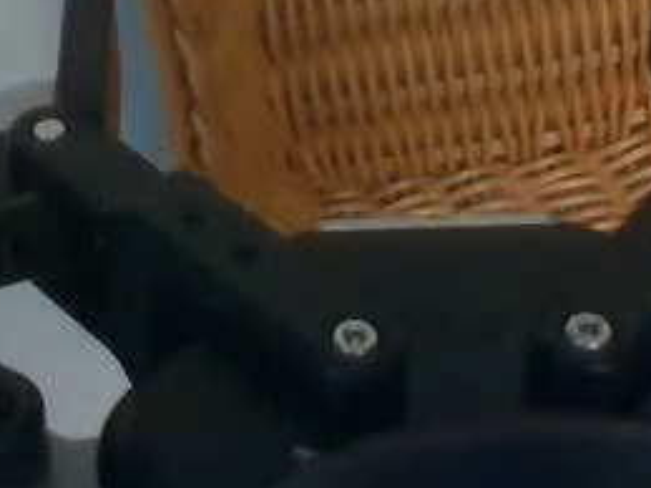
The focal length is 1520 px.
the surface at column 307, row 36 observed depth (cm): 42.9
the surface at column 607, row 101–the surface at column 441, row 194 distance (cm): 5.4
depth of the surface at column 441, row 194 (cm): 46.2
estimated depth of the surface at column 476, row 152 (cm): 46.1
distance between the surface at column 466, row 129 and the surface at column 307, row 36 (cm): 5.8
sensor-to-surface at column 607, row 101 distance (cm): 45.6
distant one of the surface at column 76, row 368, the surface at column 320, row 21: surface at column 76, row 368
